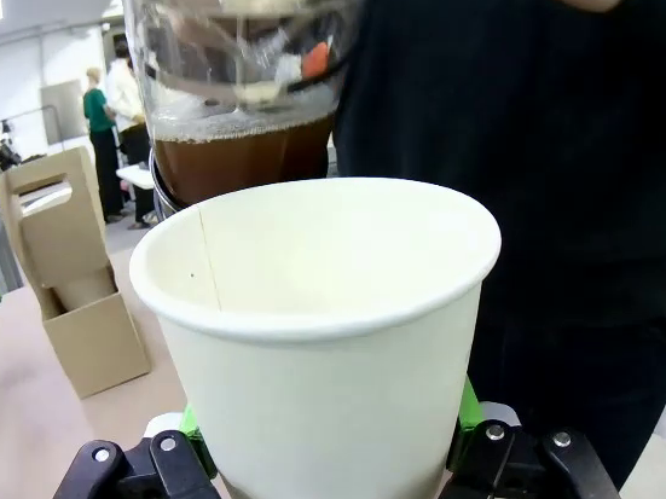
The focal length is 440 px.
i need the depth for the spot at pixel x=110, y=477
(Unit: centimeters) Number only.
8.0

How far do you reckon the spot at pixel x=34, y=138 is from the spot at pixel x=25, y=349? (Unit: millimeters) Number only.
5983

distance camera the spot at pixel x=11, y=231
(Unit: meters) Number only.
0.339

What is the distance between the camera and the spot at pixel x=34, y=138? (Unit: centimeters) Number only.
490.1

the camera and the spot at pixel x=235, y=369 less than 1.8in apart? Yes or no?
no

